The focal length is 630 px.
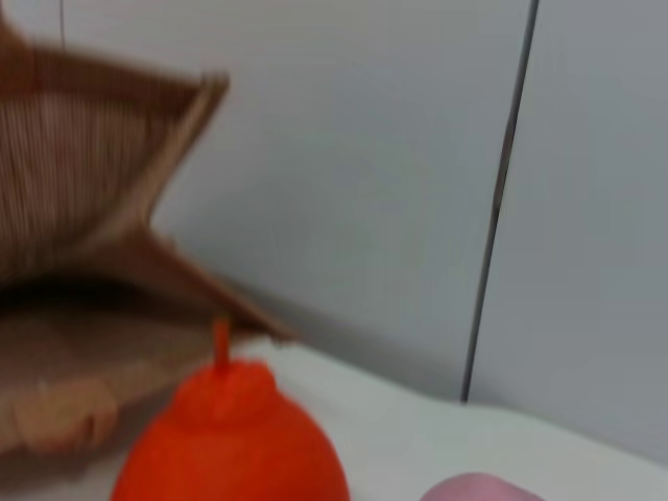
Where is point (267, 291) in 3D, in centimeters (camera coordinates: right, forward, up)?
(-5.9, 50.8, -3.2)

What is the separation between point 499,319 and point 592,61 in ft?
0.502

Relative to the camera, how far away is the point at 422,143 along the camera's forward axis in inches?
15.21

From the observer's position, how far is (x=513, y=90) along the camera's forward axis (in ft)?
1.123

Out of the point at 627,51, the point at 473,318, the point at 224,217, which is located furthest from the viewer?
the point at 224,217

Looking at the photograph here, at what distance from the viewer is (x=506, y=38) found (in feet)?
1.108

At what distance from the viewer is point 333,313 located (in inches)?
18.40

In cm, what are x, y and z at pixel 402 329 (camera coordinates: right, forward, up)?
(4.2, 42.9, -5.3)

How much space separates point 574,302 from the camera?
35.0 centimetres

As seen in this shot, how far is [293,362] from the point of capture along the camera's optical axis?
41.6 cm

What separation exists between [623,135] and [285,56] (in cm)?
23.1

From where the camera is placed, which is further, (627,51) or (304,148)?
(304,148)

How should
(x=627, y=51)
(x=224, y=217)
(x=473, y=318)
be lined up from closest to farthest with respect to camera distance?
(x=627, y=51), (x=473, y=318), (x=224, y=217)

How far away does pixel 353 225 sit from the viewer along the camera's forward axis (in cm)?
43.6

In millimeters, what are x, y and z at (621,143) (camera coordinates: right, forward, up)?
(139, 316, 54)

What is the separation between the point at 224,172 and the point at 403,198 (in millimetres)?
170

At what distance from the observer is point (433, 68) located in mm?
370

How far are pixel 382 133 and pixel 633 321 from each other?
0.600 ft

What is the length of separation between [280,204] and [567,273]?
218 mm

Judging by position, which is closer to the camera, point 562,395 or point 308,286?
point 562,395

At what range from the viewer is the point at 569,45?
31.9cm

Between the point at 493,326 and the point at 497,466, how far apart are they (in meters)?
0.085
